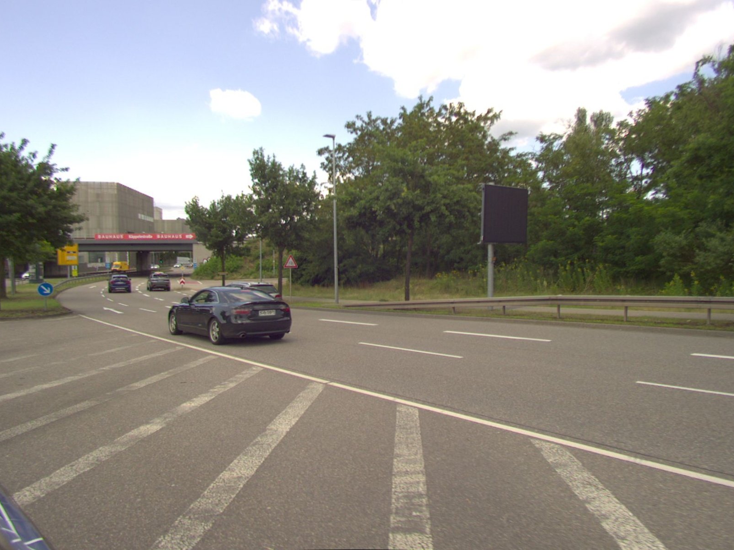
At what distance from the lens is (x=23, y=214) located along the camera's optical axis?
18.4m

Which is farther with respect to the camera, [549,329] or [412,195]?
[412,195]

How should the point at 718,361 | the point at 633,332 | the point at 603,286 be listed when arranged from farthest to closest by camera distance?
the point at 603,286 > the point at 633,332 > the point at 718,361

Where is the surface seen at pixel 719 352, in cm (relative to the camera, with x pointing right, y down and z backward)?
(687, 147, -904)

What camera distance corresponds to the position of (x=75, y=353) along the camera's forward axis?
9.41 metres

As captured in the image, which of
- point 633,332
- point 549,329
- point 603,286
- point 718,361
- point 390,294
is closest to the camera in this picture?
point 718,361

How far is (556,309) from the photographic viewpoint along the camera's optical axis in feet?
59.2

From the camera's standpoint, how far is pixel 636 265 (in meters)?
21.3

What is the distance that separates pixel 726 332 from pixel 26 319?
916 inches

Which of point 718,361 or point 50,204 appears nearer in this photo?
point 718,361

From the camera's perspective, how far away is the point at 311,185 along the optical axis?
27336 mm

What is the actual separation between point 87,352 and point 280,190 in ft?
60.3

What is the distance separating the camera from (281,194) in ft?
90.2

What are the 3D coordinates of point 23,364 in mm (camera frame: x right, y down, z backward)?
(-6213, 1570, -8168)

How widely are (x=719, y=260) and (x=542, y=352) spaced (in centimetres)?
1171

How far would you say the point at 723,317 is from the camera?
44.7 ft

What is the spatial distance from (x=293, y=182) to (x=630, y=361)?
21.6 meters

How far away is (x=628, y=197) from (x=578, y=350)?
15221mm

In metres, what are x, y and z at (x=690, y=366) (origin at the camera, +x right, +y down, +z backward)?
(5.42, 1.50, -7.76)

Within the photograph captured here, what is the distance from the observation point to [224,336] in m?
10.2

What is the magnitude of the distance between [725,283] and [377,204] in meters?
12.9

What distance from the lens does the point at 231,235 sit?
34.9m

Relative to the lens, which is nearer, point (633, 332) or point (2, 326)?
point (633, 332)
